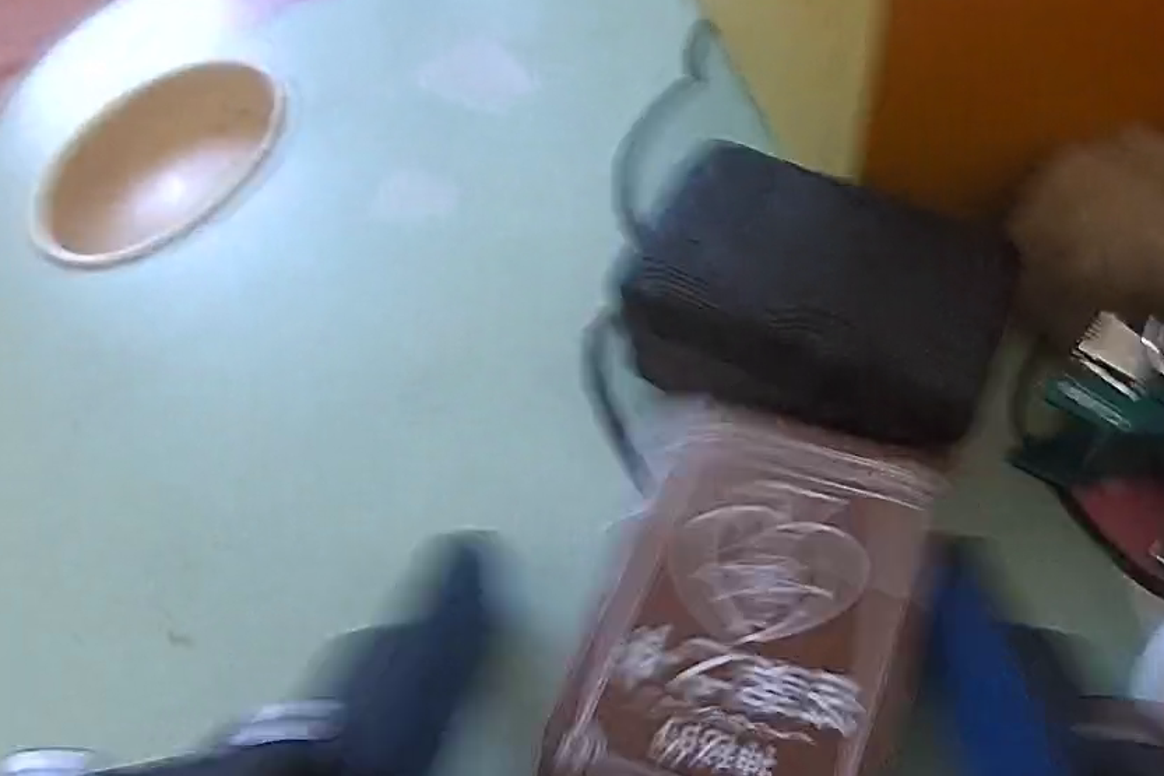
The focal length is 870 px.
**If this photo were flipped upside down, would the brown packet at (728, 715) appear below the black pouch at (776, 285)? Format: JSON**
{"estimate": "no"}

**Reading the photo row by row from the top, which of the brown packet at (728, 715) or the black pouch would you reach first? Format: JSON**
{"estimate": "the black pouch"}

